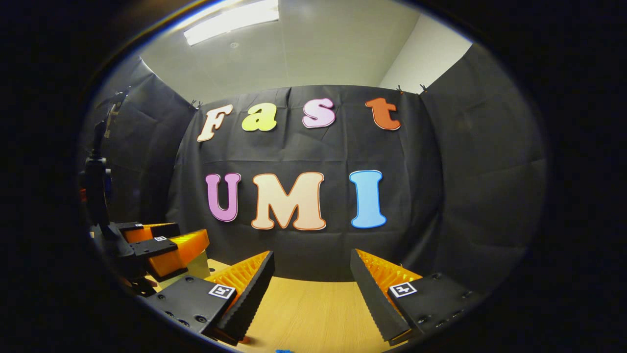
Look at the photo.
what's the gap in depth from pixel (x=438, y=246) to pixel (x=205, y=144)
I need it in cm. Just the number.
27.0
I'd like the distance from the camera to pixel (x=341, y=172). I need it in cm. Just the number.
76.0
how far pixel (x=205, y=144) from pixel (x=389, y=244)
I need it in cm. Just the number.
132.8
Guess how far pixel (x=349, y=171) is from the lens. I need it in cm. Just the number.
75.6
